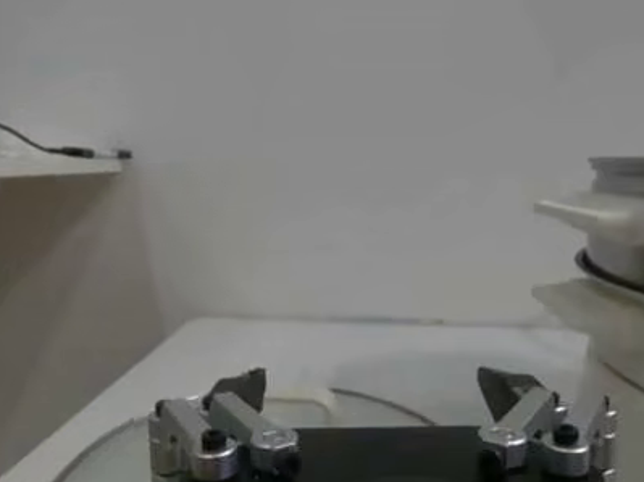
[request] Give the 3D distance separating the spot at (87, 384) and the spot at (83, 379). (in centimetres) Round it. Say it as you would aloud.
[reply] one centimetre
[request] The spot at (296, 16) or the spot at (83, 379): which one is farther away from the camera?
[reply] the spot at (83, 379)
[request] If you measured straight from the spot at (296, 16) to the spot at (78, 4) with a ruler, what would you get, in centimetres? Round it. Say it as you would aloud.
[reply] twenty-eight centimetres
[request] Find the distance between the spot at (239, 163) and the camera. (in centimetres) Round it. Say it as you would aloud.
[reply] sixty-nine centimetres
